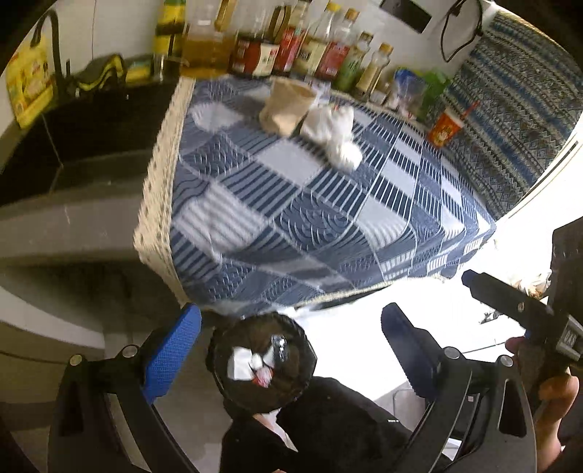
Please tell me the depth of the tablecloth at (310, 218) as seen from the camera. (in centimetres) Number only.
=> 25.0
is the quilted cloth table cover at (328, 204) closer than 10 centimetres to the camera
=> nope
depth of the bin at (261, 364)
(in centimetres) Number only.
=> 54.0
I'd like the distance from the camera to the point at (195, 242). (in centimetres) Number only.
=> 19.8
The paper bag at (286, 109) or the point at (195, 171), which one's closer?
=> point at (195, 171)
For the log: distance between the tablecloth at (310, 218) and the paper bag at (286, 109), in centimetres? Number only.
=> 16.0
